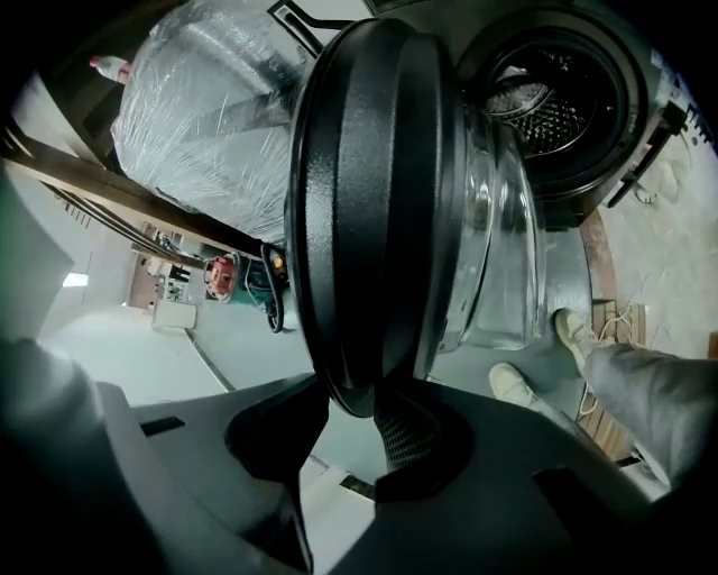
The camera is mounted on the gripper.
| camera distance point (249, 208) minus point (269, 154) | 18.6 cm |
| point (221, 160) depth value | 33.2 cm |
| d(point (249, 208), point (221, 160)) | 22.2 cm |
